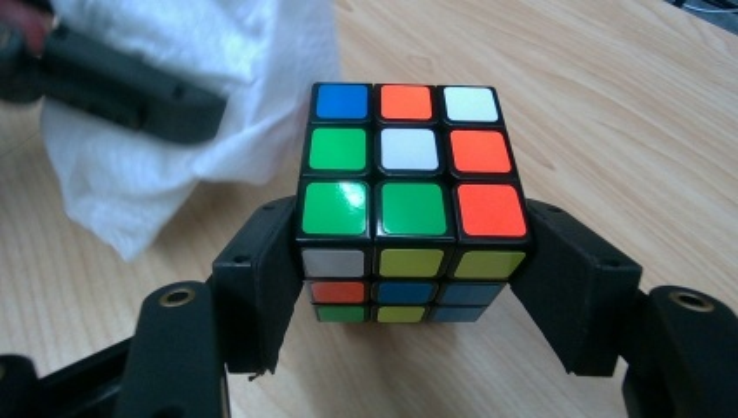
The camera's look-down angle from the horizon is 57°.
